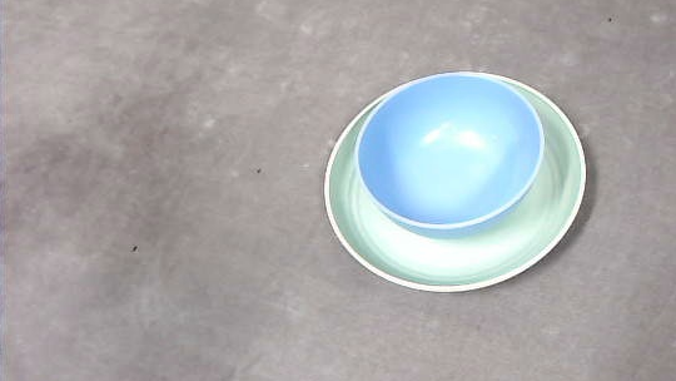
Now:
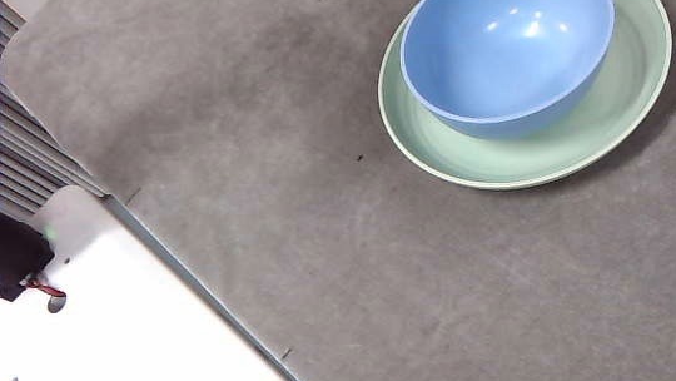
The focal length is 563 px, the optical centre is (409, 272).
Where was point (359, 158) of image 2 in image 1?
[134, 249]
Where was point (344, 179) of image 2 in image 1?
[124, 271]
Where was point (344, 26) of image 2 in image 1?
[99, 140]
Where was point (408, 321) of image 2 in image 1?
[207, 376]
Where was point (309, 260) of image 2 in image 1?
[102, 350]
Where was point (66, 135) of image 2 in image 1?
out of view
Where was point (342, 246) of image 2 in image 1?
[132, 329]
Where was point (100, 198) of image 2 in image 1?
out of view
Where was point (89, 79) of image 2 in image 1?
out of view
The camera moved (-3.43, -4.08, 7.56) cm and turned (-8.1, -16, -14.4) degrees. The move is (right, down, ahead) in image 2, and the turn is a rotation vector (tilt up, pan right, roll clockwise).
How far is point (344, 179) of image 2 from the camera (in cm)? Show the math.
In image 1: (124, 271)
Lens distortion: small
Without the rotation = (124, 271) rotated by (8.1, 16, 14.4) degrees = (315, 148)
Shift in y = 148 − 179 = -31 px
Pixels from centre = 148 − 272 = -124 px
Depth = (focal length × move down − pixels from centre × move ahead) ÷ shift = (563 × (-4.08) − (-124) × 7.56) ÷ (-31) = (-2297.04 − (-937.44)) ÷ (-31) = -1359.6 ÷ (-31) = 43.9 cm
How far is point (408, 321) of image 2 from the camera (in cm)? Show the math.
In image 1: (207, 376)
Lens distortion: small
Without the rotation = (207, 376) rotated by (8.1, 16, 14.4) degrees = (364, 261)
Shift in y = 261 − 321 = -60 px
Pixels from centre = 261 − 272 = -11 px
Depth = (focal length × move down − pixels from centre × move ahead) ÷ shift = (563 × (-4.08) − (-11) × 7.56) ÷ (-60) = (-2297.04 − (-83.16)) ÷ (-60) = -2213.88 ÷ (-60) = 36.9 cm
